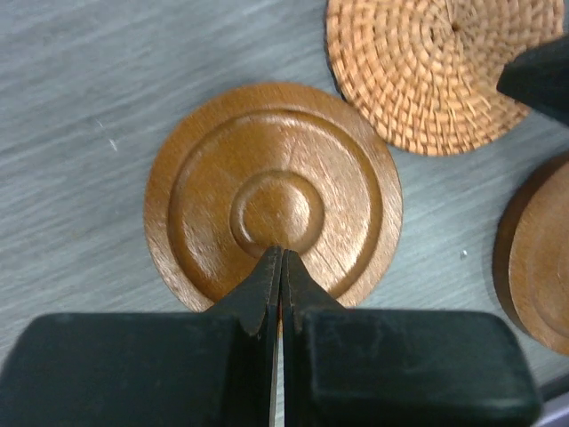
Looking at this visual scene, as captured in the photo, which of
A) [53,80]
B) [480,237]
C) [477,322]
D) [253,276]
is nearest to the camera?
[477,322]

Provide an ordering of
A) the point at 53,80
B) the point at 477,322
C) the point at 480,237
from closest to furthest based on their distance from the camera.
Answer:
the point at 477,322 < the point at 53,80 < the point at 480,237

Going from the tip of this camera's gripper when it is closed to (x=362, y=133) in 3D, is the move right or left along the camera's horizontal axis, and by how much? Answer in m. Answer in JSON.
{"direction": "right", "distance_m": 0.034}

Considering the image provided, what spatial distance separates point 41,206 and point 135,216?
39 mm

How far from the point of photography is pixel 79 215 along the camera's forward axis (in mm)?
148

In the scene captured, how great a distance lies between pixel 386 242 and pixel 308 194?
4.0cm

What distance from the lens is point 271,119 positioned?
141 mm

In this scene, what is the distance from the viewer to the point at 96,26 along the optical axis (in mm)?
136

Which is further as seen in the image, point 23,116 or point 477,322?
point 23,116

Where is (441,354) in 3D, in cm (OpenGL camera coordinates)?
(1.5, -1.3, -3.2)

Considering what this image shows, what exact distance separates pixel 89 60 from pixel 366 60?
11.3 centimetres

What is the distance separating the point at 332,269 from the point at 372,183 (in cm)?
4.2

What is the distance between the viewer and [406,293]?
17.1 cm

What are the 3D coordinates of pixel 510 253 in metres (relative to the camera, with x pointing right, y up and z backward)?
(0.107, -0.018, -0.163)

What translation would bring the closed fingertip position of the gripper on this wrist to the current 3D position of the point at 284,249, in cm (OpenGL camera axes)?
(0.2, 0.2, -0.2)

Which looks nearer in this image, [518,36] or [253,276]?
[253,276]

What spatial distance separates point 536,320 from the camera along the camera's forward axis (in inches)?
6.79

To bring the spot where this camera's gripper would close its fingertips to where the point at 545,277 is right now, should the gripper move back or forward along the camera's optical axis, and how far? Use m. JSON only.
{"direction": "forward", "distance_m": 0.019}

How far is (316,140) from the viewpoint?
0.14m

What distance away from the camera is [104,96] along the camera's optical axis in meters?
0.14

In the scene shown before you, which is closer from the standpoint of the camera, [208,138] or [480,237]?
[208,138]

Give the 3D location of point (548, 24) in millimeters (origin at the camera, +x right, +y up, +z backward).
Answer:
(116, 83, -151)

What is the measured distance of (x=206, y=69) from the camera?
143 millimetres

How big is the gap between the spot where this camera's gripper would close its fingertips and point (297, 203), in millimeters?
23

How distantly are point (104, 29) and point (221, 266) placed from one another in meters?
0.11

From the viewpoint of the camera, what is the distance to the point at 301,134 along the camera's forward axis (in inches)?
5.64

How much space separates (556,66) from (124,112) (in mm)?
158
